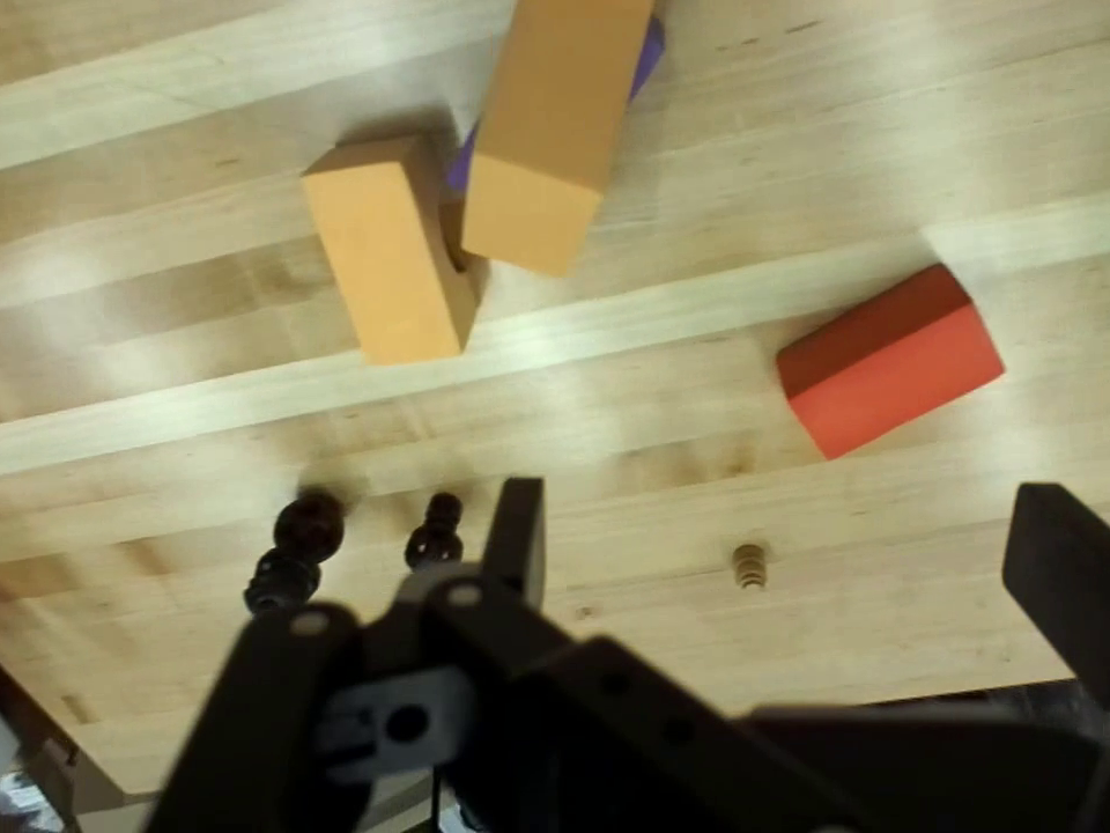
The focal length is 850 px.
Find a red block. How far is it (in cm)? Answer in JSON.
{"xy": [892, 365], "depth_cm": 31.7}
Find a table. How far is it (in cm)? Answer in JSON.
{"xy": [115, 324], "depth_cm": 36.4}
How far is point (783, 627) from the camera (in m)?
0.457
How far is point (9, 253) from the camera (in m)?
0.346
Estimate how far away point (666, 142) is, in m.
0.313
